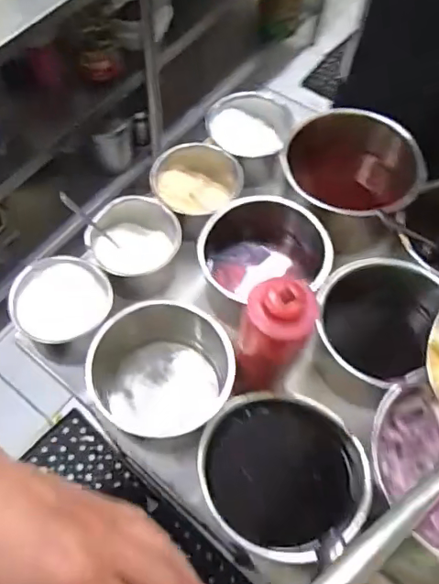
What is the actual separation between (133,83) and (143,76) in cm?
3.2

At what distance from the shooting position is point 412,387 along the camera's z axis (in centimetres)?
50.0

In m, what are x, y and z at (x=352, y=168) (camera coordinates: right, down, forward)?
(0.180, -0.171, 0.732)

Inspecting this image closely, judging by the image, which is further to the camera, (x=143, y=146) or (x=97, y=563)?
(x=143, y=146)

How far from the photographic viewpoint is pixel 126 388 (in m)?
0.61

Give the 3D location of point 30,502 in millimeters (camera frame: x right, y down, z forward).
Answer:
(-102, 113, 267)

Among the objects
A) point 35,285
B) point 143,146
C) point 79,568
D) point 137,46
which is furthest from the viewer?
point 143,146

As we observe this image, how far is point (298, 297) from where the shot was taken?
46.5 centimetres

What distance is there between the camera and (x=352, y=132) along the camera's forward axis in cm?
69.2

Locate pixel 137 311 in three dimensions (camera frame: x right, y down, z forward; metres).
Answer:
(-0.093, 0.022, 0.568)

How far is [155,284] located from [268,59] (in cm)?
137.4

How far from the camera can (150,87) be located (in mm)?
1271

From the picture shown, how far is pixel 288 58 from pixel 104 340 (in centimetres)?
152.7

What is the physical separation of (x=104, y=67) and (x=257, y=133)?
1.844 feet

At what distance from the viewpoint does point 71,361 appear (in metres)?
0.62

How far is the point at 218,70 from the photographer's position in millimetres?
1669

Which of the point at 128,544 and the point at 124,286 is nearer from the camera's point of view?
the point at 128,544

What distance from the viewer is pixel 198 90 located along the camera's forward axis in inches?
67.18

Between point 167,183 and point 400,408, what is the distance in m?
0.40

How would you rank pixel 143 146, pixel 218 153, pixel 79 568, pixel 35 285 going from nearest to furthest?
pixel 79 568, pixel 35 285, pixel 218 153, pixel 143 146

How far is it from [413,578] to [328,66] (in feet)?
5.31

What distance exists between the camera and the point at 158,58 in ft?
3.99

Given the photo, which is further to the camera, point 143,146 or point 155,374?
point 143,146
